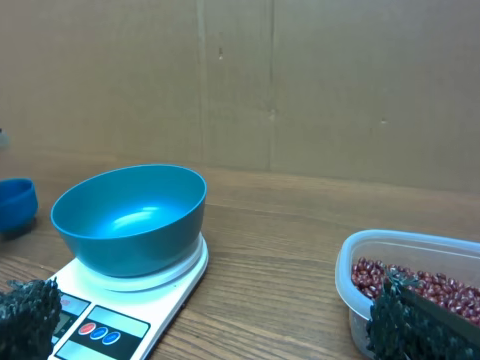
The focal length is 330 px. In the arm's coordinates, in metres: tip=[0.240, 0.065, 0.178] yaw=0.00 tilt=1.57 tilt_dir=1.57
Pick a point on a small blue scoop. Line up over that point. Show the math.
Small blue scoop: pixel (15, 203)
Spot straight below the gripper: below the picture
Error right in the picture ~ -0.291 m
Error up in the picture ~ 0.315 m
Picture right, in the arm's axes = (cos(yaw), sin(yaw)) = (cos(0.00), sin(0.00)) = (1.000, 0.000)
Picture up, in the arm's axes = (-sin(yaw), cos(yaw)) = (0.000, 1.000)
Move = error right * picture right + error up * picture up = -0.291 * (1.000, 0.000) + 0.315 * (0.000, 1.000) = (-0.291, 0.315) m
Goal = tip + move = (0.240, 0.065) + (-0.291, 0.315) = (-0.051, 0.380) m
Length of the move = sqrt((-0.291)**2 + 0.315**2) = 0.429 m
Lined up to begin with (within 0.02 m)? 0.429 >= 0.02, so no
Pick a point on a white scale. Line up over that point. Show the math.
White scale: pixel (119, 311)
Spot straight below the gripper: below the picture
Error right in the picture ~ -0.105 m
Error up in the picture ~ 0.156 m
Picture right, in the arm's axes = (cos(yaw), sin(yaw)) = (cos(0.00), sin(0.00)) = (1.000, 0.000)
Picture up, in the arm's axes = (-sin(yaw), cos(yaw)) = (0.000, 1.000)
Move = error right * picture right + error up * picture up = -0.105 * (1.000, 0.000) + 0.156 * (0.000, 1.000) = (-0.105, 0.156) m
Goal = tip + move = (0.240, 0.065) + (-0.105, 0.156) = (0.135, 0.221) m
Length of the move = sqrt((-0.105)**2 + 0.156**2) = 0.188 m
Lined up to begin with (within 0.02 m)? 0.188 >= 0.02, so no
